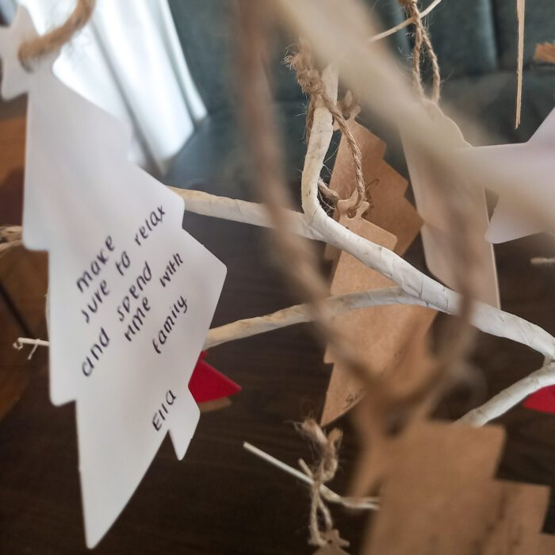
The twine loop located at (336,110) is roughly 0.02 metres across.
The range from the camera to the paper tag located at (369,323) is 0.37 metres.
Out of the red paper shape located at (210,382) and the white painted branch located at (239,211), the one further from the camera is the red paper shape.
